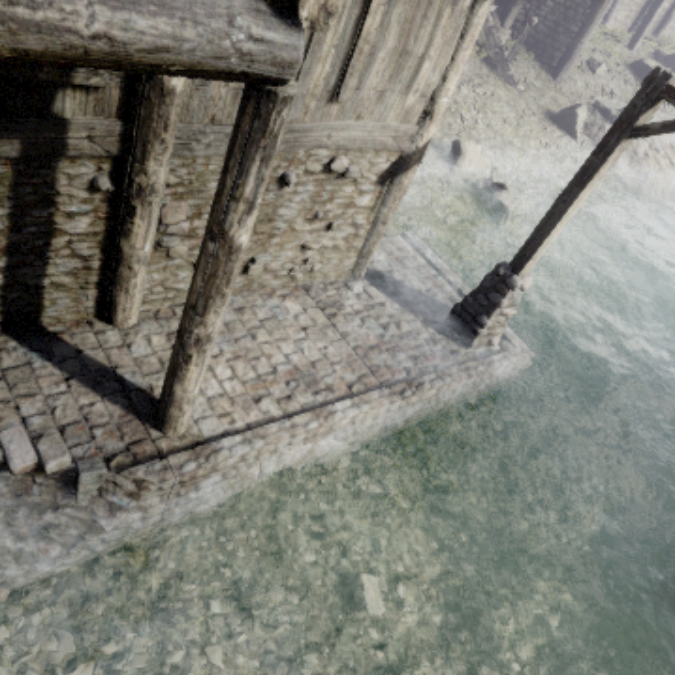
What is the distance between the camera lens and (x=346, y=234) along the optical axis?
35.4ft

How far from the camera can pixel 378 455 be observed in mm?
9820

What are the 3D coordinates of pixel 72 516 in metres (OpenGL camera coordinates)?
(-3.22, -2.16, -6.89)

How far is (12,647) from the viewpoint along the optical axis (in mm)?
6175

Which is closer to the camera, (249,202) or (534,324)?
(249,202)

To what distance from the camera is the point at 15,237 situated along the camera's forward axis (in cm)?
671

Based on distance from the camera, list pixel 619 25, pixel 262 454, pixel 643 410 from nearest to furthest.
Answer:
1. pixel 262 454
2. pixel 643 410
3. pixel 619 25

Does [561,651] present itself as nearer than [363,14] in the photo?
No

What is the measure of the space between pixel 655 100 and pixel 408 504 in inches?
270

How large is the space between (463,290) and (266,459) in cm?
654

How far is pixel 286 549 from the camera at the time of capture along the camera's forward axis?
8.30m

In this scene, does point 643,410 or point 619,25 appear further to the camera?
point 619,25

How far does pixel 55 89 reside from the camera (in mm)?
5912

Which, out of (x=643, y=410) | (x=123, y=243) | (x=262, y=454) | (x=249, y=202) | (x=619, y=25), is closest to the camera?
(x=249, y=202)

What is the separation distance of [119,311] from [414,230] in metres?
8.47

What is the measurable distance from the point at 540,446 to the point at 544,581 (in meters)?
2.82

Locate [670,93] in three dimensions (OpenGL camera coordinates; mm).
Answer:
(4508, 3331, -8932)

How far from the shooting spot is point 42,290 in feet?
24.7

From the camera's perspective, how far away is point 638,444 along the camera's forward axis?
1287 centimetres

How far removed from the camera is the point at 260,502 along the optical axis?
863 centimetres

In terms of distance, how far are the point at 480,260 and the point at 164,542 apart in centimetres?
1044

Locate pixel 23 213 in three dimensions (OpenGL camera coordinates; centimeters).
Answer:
(-358, 140, -657)

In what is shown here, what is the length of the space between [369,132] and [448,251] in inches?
241
